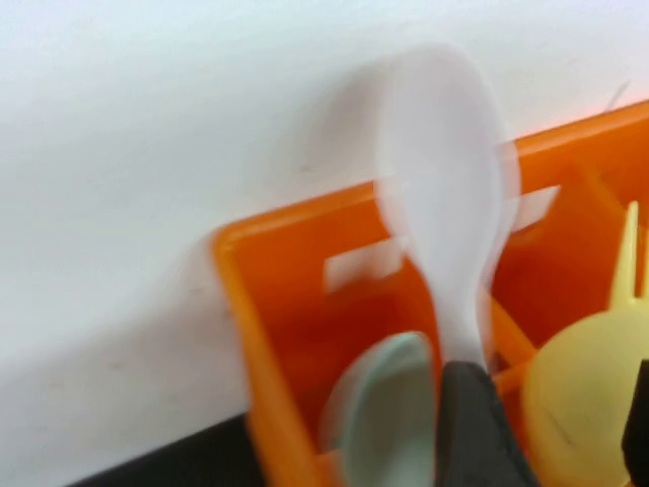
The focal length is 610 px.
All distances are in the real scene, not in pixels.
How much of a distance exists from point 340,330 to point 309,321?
0.059ft

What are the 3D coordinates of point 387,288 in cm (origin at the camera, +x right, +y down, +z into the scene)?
(2.8, 1.5, 25.4)

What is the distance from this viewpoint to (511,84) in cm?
20.7

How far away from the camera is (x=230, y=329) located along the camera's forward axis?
0.852ft

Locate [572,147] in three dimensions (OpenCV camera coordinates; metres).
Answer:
(0.092, -0.038, 0.225)

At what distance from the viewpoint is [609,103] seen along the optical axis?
0.783 feet

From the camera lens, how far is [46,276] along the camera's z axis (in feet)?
0.642

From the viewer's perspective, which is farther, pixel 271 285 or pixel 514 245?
pixel 514 245

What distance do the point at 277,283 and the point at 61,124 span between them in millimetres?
94

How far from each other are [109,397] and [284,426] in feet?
0.406

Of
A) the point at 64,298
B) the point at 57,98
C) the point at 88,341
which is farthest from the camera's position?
the point at 88,341

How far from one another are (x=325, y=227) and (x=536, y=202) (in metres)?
0.091

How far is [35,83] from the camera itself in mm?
144

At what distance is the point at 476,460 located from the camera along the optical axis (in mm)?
79

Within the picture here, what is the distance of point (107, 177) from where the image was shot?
0.575 feet

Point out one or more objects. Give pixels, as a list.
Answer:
- pale pink spoon (445, 217)

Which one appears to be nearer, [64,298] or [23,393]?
[64,298]

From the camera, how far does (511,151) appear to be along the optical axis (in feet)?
0.716
